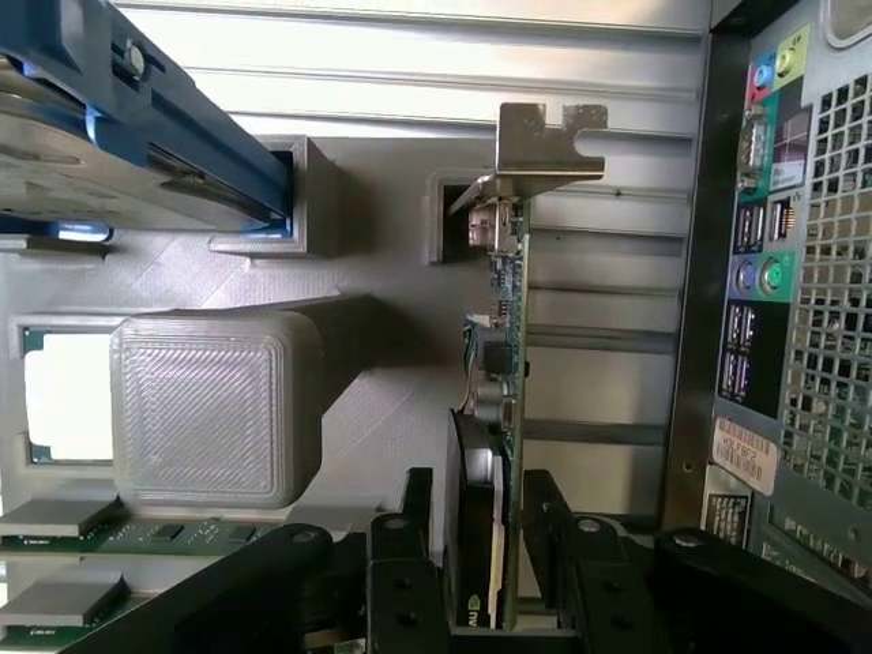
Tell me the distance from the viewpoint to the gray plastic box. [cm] 7.5
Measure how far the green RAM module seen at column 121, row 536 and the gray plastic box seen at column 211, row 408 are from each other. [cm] 17.7
